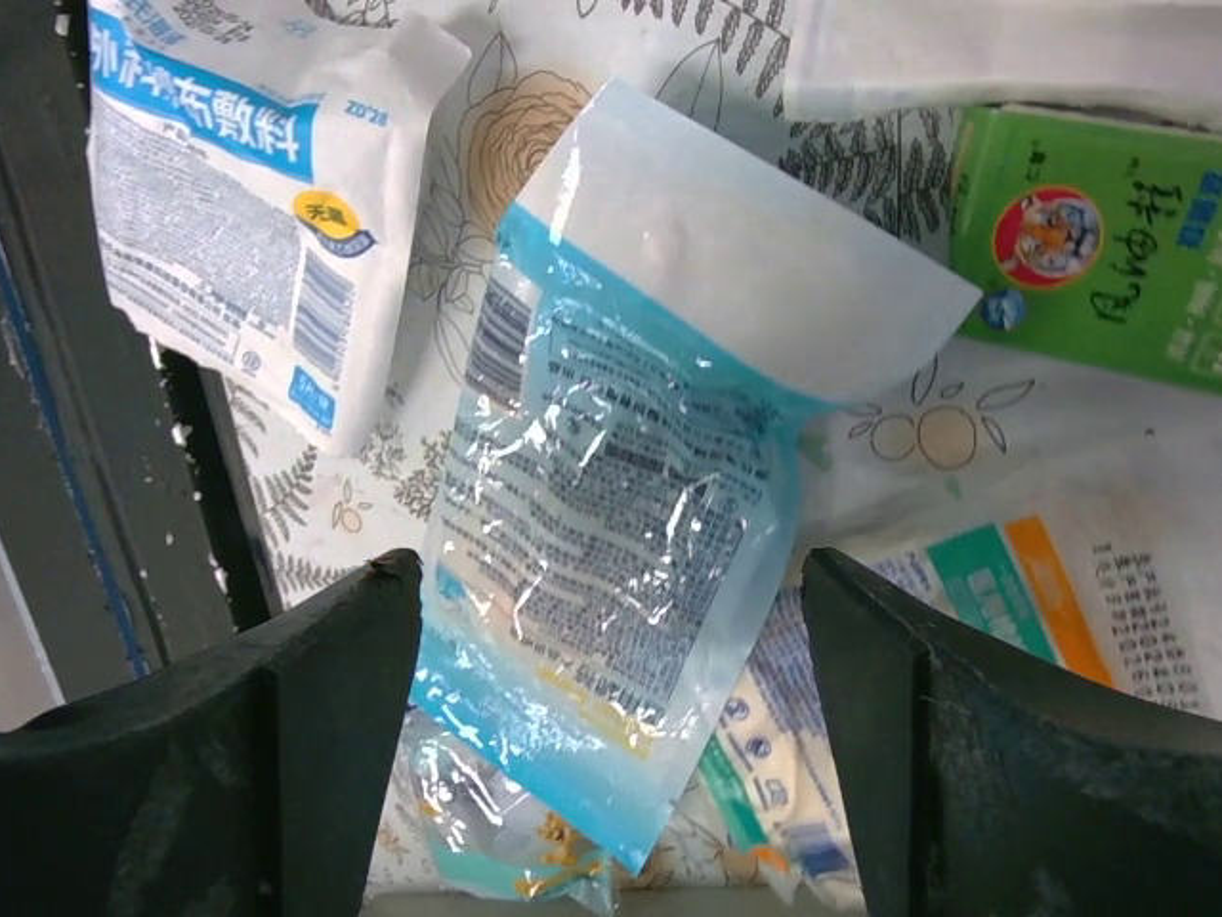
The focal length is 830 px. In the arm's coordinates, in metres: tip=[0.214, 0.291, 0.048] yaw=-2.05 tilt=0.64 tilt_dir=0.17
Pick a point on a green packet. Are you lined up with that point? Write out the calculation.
Green packet: at (1188, 258)
Where the gripper would land if it went straight down: (654, 522)
Offset right in the picture ≈ 0.081 m
Offset up in the picture ≈ 0.056 m
Picture right, in the arm's axes = (cos(yaw), sin(yaw)) = (cos(-2.05), sin(-2.05)) = (-0.461, -0.887)
Picture up, in the arm's axes = (-sin(yaw), cos(yaw)) = (0.887, -0.461)
Move = offset right × picture right + offset up × picture up = 0.081 × (-0.461, -0.887) + 0.056 × (0.887, -0.461) = (0.012, -0.098) m
Target = tip + move = (0.214, 0.291) + (0.012, -0.098) = (0.226, 0.193) m
Distance to move = √(0.012² + (-0.098)²) = 0.099 m
Lined up (within 0.02 m)? 0.099 ≥ 0.02, so no
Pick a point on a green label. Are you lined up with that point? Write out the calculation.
Green label: at (980, 574)
Where the gripper would land if it went straight down: (654, 522)
Offset right in the picture ≈ 0.061 m
Offset up in the picture ≈ -0.005 m
Picture right, in the arm's axes = (cos(yaw), sin(yaw)) = (cos(-2.05), sin(-2.05)) = (-0.461, -0.887)
Picture up, in the arm's axes = (-sin(yaw), cos(yaw)) = (0.887, -0.461)
Move = offset right × picture right + offset up × picture up = 0.061 × (-0.461, -0.887) + (-0.005) × (0.887, -0.461) = (-0.033, -0.052) m
Target = tip + move = (0.214, 0.291) + (-0.033, -0.052) = (0.181, 0.239) m
Distance to move = √((-0.033)² + (-0.052)²) = 0.062 m
Lined up (within 0.02 m)? 0.062 ≥ 0.02, so no
